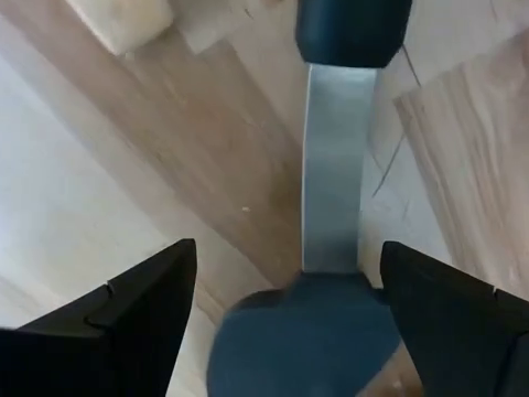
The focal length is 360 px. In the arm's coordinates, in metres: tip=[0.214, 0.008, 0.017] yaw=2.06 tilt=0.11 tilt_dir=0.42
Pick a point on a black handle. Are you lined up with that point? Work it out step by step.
Black handle: at (349, 33)
Going straight down, the gripper lands at: (293, 263)
Offset right in the picture: about 0.011 m
Offset up in the picture: about 0.065 m
Picture right, in the arm's axes = (cos(yaw), sin(yaw)) = (cos(2.06), sin(2.06)) = (-0.470, 0.883)
Picture up, in the arm's axes = (-sin(yaw), cos(yaw)) = (-0.883, -0.470)
Move = offset right * picture right + offset up * picture up = 0.011 * (-0.470, 0.883) + 0.065 * (-0.883, -0.470) = (-0.063, -0.021) m
Target = tip + move = (0.214, 0.008) + (-0.063, -0.021) = (0.151, -0.013) m
Length of the move = sqrt((-0.063)^2 + (-0.021)^2) = 0.066 m
Lined up (within 0.02 m)? 0.066 >= 0.02, so no
